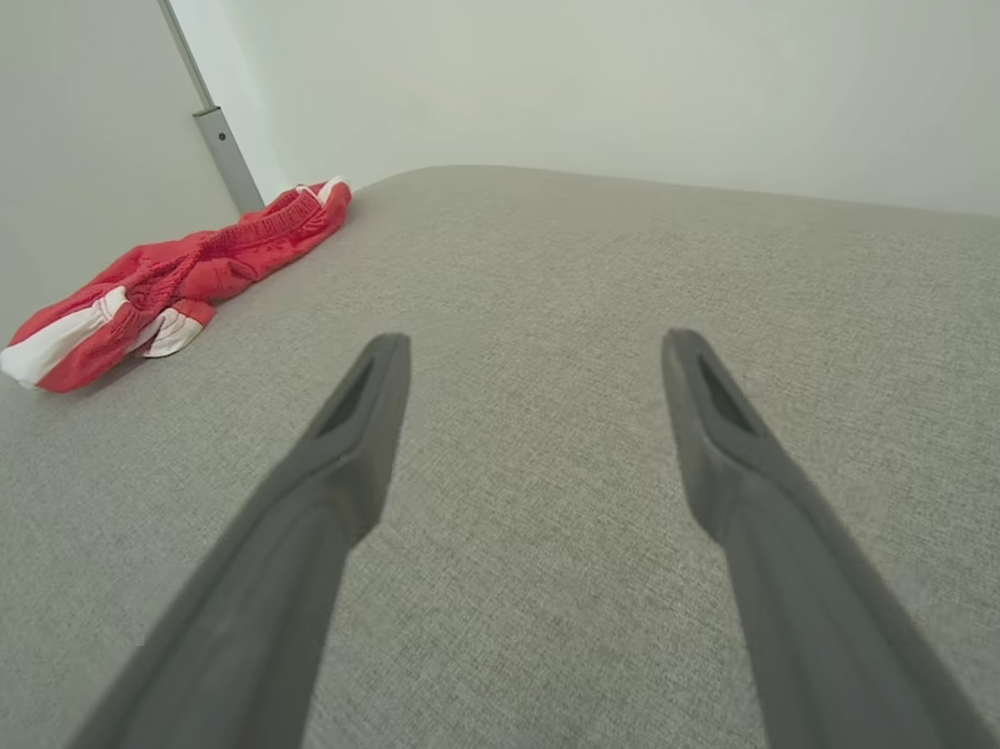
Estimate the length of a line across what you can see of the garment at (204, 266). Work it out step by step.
True span ≈ 25.8 cm
Opposite edges: (27, 385), (338, 178)
Span in pixels = √((338 - 27)² + (385 - 178)²) = 374 px
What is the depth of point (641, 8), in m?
0.581
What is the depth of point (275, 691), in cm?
6.0
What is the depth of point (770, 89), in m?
0.546
